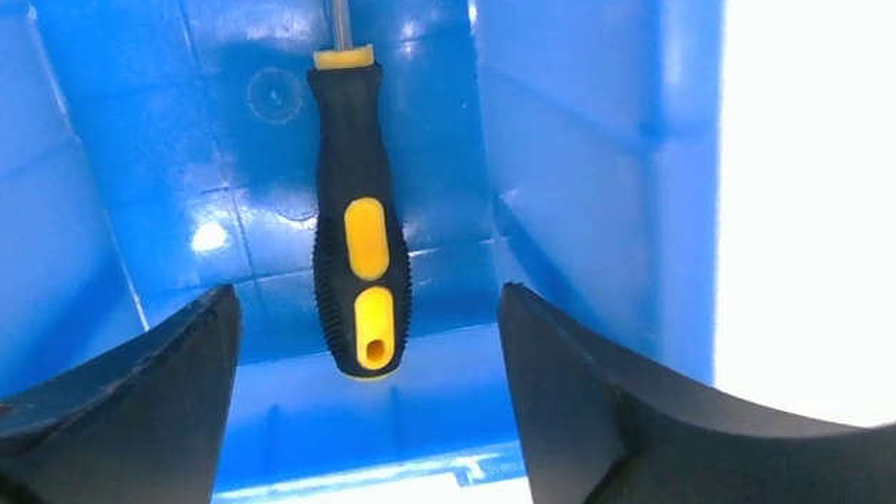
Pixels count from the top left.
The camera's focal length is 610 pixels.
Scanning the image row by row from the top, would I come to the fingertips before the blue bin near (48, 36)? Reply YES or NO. NO.
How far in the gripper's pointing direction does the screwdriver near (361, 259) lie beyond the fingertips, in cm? The screwdriver near (361, 259): 2.7 centimeters.
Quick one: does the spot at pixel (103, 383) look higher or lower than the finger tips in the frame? In the frame, the spot at pixel (103, 383) appears lower than the finger tips.
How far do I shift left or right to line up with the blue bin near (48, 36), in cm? Roughly 9.7 centimeters to the left for the blue bin near (48, 36).
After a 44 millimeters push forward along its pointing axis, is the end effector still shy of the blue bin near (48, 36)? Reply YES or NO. YES
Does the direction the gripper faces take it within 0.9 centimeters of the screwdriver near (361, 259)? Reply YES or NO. NO
